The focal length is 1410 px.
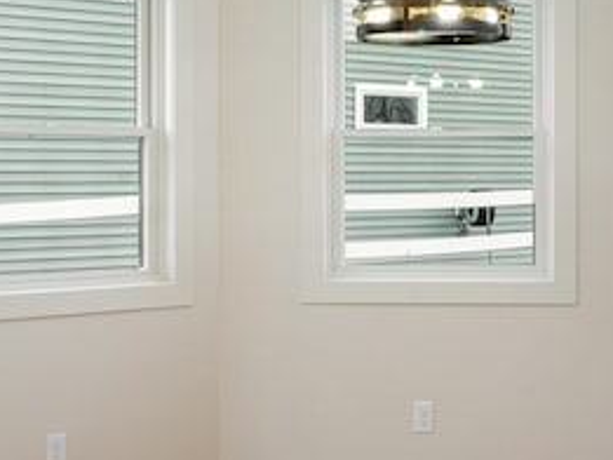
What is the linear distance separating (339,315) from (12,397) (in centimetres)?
137

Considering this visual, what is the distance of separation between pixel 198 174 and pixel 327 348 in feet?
2.96

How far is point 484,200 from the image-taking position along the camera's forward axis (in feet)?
19.7

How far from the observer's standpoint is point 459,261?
600 centimetres

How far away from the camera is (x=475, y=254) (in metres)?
6.00

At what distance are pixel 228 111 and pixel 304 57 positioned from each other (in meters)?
0.39

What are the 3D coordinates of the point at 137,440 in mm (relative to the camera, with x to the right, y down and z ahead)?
(-680, 849, 5760)

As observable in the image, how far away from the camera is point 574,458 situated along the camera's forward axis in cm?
583

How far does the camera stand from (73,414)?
18.3 ft

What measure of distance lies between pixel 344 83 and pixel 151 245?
1.06 m

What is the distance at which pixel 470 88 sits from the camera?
19.6 ft

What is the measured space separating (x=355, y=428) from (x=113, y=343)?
3.51ft

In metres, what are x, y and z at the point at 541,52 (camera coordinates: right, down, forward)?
(0.99, -0.75, 5.91)

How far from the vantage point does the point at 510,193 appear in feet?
19.6

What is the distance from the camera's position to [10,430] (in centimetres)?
542

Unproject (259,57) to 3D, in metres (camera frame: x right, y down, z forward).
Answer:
(-0.19, -0.72, 5.92)

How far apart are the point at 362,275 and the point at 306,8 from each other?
1147 mm

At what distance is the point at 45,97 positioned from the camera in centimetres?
560
